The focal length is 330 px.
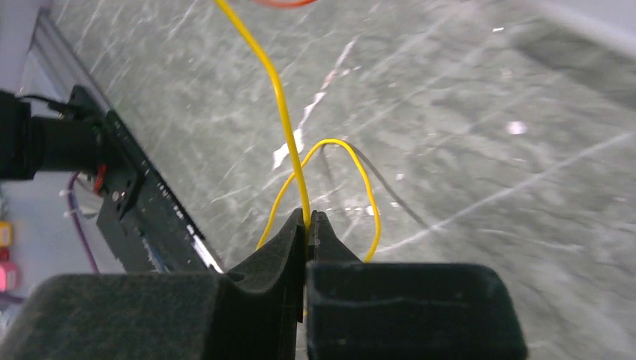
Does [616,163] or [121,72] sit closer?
[616,163]

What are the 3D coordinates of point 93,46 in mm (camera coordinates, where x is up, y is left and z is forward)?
(174, 304, 424)

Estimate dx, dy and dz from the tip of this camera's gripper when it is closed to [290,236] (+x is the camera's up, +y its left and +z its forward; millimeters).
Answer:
(-1, 6, -37)

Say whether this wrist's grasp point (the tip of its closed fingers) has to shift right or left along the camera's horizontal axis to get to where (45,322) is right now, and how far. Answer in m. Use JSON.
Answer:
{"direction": "left", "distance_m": 0.022}

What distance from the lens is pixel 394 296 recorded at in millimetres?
33

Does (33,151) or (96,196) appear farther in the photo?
(96,196)

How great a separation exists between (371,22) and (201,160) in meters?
0.195

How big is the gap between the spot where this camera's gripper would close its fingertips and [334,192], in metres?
0.083

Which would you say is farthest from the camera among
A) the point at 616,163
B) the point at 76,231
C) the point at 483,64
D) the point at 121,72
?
the point at 76,231

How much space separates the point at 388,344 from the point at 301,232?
0.298ft

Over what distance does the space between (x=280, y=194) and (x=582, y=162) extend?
0.188 metres

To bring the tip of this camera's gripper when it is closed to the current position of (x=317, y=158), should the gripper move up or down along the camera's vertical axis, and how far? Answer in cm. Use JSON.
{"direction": "up", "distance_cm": 3.3}

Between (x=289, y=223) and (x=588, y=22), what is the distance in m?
0.170

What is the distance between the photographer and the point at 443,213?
0.627 ft

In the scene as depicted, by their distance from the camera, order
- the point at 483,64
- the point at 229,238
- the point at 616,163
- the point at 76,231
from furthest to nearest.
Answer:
the point at 76,231
the point at 229,238
the point at 483,64
the point at 616,163

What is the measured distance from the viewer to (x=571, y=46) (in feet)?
0.521

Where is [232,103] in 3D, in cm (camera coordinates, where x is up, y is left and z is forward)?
(6.6, 8.0, 28.5)

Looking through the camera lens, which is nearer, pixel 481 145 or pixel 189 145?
pixel 481 145

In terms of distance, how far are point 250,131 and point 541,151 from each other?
205 mm

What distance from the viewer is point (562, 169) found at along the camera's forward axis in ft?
0.527

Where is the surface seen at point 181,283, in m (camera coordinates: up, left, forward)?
(-0.011, 0.015, 0.034)

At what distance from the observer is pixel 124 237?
1.224 ft

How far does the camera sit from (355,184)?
222 mm

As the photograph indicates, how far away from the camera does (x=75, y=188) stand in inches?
17.41

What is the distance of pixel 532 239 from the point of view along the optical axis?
16.7cm

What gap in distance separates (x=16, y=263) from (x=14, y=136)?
0.406 metres

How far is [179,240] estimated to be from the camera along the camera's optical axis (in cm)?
32.5
